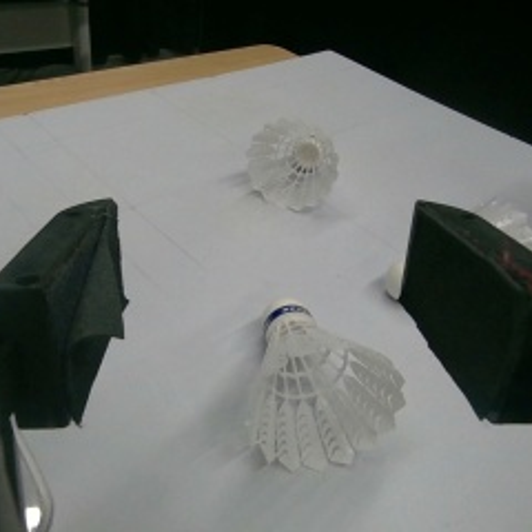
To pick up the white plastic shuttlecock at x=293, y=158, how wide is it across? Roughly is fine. 63 mm.
